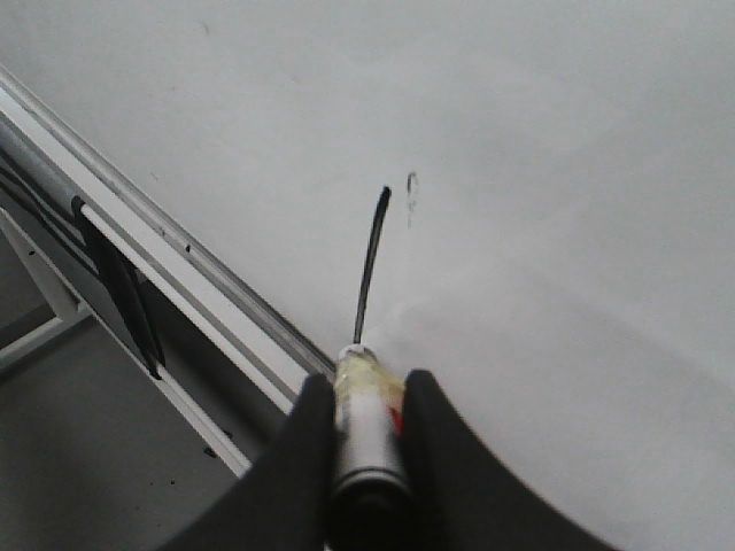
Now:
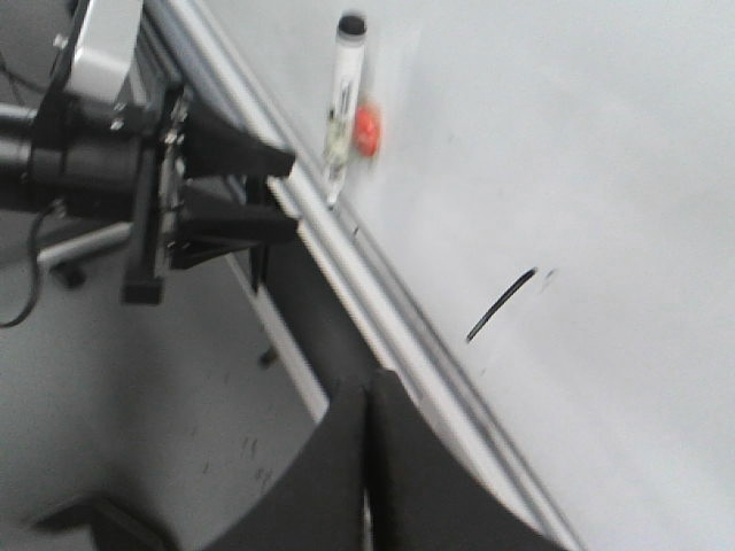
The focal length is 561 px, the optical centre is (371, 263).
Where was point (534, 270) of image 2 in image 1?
[388, 187]
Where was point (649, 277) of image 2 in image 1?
[561, 93]
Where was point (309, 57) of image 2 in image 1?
[49, 20]
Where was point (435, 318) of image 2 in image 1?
[310, 329]
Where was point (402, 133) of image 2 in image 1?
[165, 60]
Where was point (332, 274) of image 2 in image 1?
[198, 320]
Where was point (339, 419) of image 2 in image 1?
on the gripper
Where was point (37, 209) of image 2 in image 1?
moved
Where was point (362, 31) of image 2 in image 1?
out of view
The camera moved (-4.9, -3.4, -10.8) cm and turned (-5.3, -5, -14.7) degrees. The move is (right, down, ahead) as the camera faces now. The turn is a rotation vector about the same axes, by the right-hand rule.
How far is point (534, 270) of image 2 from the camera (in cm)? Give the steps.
In image 1: (388, 187)
Lens distortion: small
With the camera's turn undone = (388, 187) rotated by (5.3, 5, 14.7) degrees = (463, 146)
Shift in y = 146 − 270 = -124 px
Pixels from centre = 146 − 263 = -117 px
Depth = (focal length × move down − pixels from centre × move ahead) ÷ shift = (561 × (-3.4) − (-117) × (-10.8)) ÷ (-124) = (-1907.4 − 1263.6) ÷ (-124) = -3171 ÷ (-124) = 25.6 cm
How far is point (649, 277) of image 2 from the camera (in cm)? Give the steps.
In image 1: (561, 93)
Lens distortion: small
With the camera's turn undone = (561, 93) rotated by (5.3, 5, 14.7) degrees = (671, 92)
Shift in y = 92 − 277 = -185 px
Pixels from centre = 92 − 263 = -171 px
Depth = (focal length × move down − pixels from centre × move ahead) ÷ shift = (561 × (-3.4) − (-171) × (-10.8)) ÷ (-185) = (-1907.4 − 1846.8) ÷ (-185) = -3754.2 ÷ (-185) = 20.3 cm
